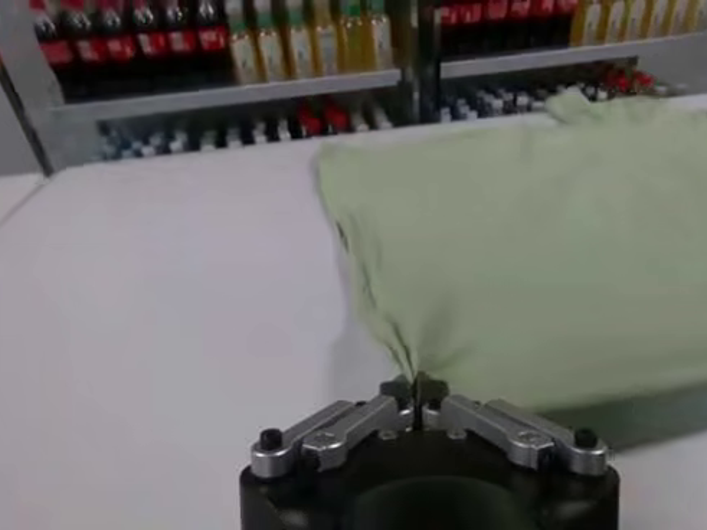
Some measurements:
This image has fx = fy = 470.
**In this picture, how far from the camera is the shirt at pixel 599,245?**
14.4 in

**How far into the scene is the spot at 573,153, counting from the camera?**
20.4 in

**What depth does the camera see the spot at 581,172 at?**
18.8 in

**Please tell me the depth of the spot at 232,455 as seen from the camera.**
10.2 in

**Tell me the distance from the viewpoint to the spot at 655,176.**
18.0 in

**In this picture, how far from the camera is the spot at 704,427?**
9.6 in

